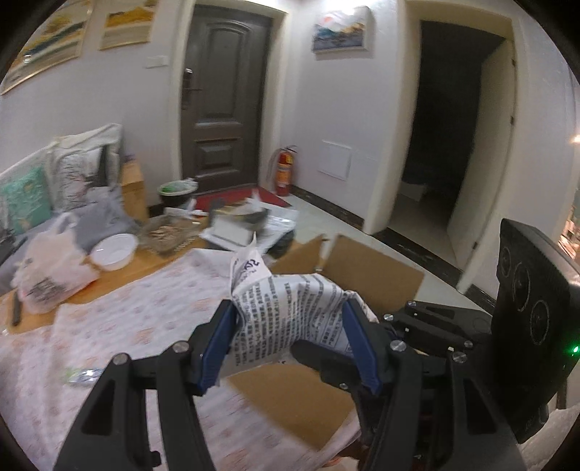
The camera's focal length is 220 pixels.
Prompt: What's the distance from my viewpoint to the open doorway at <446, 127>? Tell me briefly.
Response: 6.2 feet, roughly.

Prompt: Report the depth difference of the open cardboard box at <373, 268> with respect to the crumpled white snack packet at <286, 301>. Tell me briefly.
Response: 0.6 feet.

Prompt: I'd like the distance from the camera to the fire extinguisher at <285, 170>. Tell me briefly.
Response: 6.7 feet.

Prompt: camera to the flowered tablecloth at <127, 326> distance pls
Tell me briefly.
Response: 1.0 feet, roughly.

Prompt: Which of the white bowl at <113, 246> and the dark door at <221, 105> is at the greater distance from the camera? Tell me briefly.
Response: Looks like the dark door.

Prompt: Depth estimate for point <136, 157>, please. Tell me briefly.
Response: About 4.2 feet from the camera.

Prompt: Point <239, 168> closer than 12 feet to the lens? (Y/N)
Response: Y

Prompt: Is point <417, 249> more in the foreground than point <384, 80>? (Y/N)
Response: N

